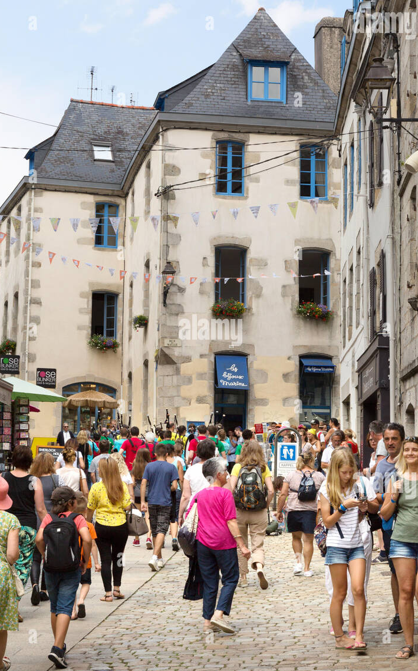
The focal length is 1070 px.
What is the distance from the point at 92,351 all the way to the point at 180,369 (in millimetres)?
7402

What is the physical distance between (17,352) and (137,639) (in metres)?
28.3

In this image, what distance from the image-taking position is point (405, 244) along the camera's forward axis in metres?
16.3

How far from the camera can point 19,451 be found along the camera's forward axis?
33.2 ft

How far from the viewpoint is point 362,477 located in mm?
8827

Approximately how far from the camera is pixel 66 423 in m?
24.7

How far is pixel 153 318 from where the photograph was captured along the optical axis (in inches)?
1193

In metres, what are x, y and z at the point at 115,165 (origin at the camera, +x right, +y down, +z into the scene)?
(-3.29, -6.01, 37.89)

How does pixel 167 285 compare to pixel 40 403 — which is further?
pixel 40 403

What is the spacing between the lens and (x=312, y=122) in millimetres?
30865

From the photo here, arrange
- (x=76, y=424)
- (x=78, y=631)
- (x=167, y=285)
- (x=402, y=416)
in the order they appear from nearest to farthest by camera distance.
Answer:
(x=78, y=631), (x=402, y=416), (x=167, y=285), (x=76, y=424)

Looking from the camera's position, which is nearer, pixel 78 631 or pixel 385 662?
pixel 385 662

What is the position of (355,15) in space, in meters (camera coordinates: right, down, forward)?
(3.06, -6.70, 22.52)

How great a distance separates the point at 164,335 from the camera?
95.2 ft

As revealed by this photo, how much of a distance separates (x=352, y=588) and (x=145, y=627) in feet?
7.24

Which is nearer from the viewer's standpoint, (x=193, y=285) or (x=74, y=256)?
(x=193, y=285)

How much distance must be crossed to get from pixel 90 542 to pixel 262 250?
22034 mm

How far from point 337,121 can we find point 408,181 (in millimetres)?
12079

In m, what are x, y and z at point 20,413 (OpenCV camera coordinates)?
(-3.57, 1.47, 20.24)

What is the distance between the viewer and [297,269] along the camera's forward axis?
3029cm

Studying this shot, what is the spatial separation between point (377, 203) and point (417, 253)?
16.4 feet

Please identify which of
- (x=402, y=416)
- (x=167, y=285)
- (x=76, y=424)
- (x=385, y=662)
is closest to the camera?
(x=385, y=662)

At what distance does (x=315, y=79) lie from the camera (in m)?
31.9
